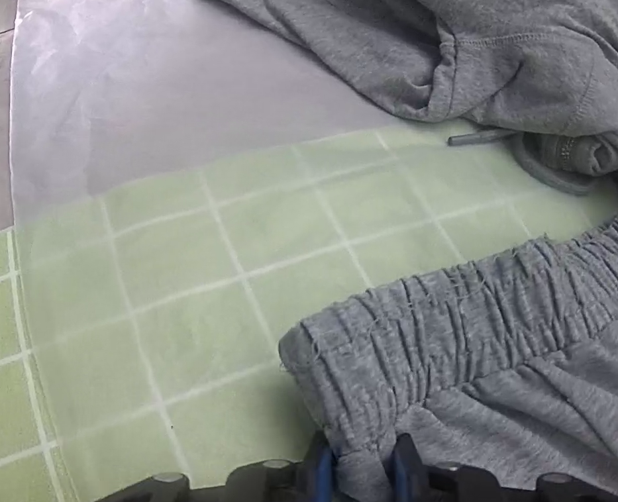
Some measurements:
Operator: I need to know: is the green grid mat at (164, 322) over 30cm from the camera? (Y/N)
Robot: N
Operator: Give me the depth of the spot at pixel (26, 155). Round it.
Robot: 22cm
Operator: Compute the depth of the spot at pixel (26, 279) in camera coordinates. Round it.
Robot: 18cm
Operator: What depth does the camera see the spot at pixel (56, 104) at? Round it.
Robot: 24cm
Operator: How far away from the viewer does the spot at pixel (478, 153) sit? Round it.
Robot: 26cm
